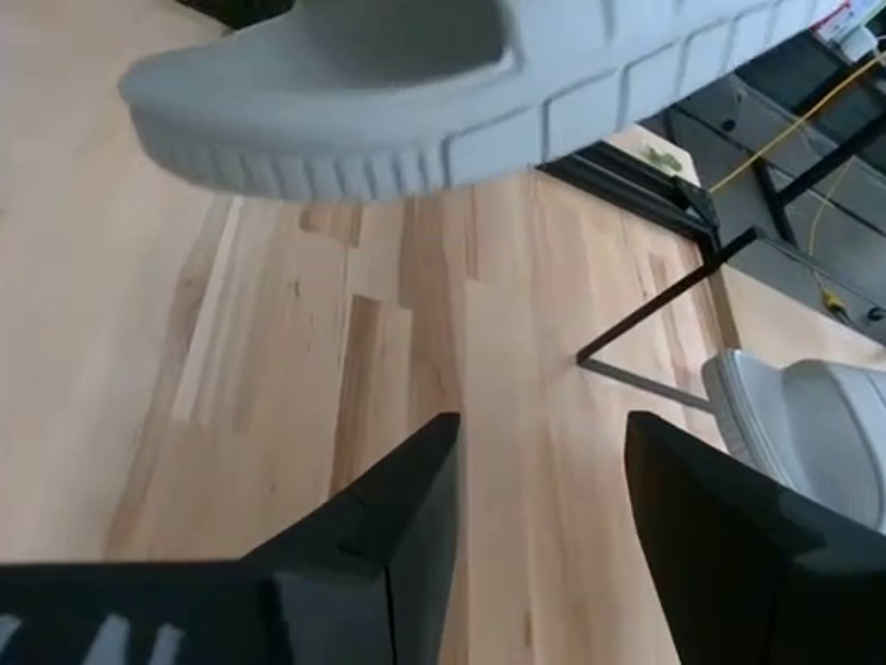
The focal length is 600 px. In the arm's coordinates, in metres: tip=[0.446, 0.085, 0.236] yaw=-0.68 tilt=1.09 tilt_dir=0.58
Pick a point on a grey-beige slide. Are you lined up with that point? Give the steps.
Grey-beige slide: at (366, 100)
Where the gripper would land if lowered straight down: (256, 647)
Offset right in the picture: about -0.049 m (measured in the arm's xy plane; from this camera angle, the point appears right of the landing spot)
Offset up in the picture: about 0.044 m
Picture right, in the arm's axes = (cos(yaw), sin(yaw)) = (cos(-0.68), sin(-0.68)) = (0.778, -0.629)
Picture up, in the arm's axes = (-sin(yaw), cos(yaw)) = (0.629, 0.778)
Move = offset right * picture right + offset up * picture up = -0.049 * (0.778, -0.629) + 0.044 * (0.629, 0.778) = (-0.010, 0.065) m
Target = tip + move = (0.446, 0.085) + (-0.010, 0.065) = (0.436, 0.150) m
Length of the move = sqrt((-0.010)^2 + 0.065^2) = 0.066 m
Lined up (within 0.02 m)? 0.066 >= 0.02, so no
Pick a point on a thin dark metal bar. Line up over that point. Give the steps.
Thin dark metal bar: at (591, 362)
Where the gripper would land if lowered straight down: (256, 647)
Offset right in the picture: about 0.221 m
Offset up in the picture: about 0.238 m
Picture right, in the arm's axes = (cos(yaw), sin(yaw)) = (cos(-0.68), sin(-0.68)) = (0.778, -0.629)
Picture up, in the arm's axes = (-sin(yaw), cos(yaw)) = (0.629, 0.778)
Move = offset right * picture right + offset up * picture up = 0.221 * (0.778, -0.629) + 0.238 * (0.629, 0.778) = (0.322, 0.046) m
Target = tip + move = (0.446, 0.085) + (0.322, 0.046) = (0.768, 0.131) m
Length of the move = sqrt(0.322^2 + 0.046^2) = 0.325 m
Lined up already (within 0.02 m)? 0.325 >= 0.02, so no
